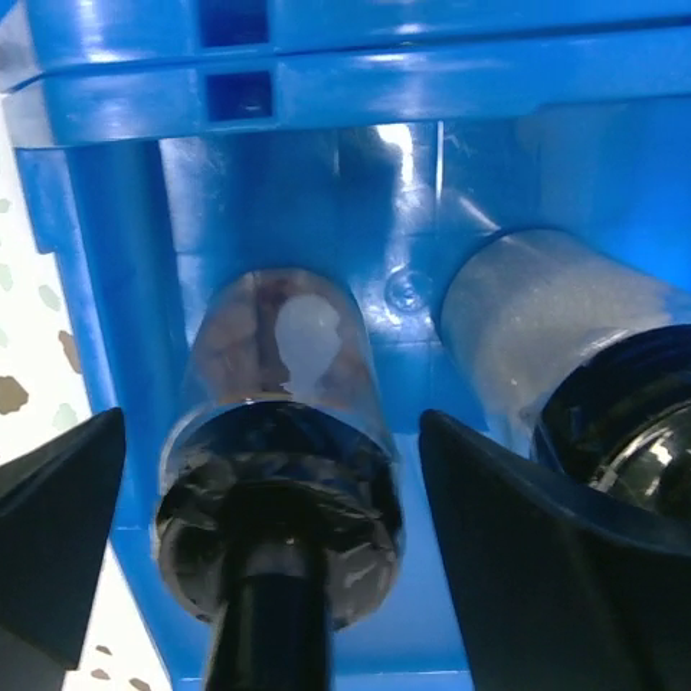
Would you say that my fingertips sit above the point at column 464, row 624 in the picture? Yes.
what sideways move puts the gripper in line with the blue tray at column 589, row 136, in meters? Roughly 0.11 m right for the blue tray at column 589, row 136.
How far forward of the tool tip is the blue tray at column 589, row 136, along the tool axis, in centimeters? 10 cm more.
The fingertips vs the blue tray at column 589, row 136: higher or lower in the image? The fingertips are lower in the image.
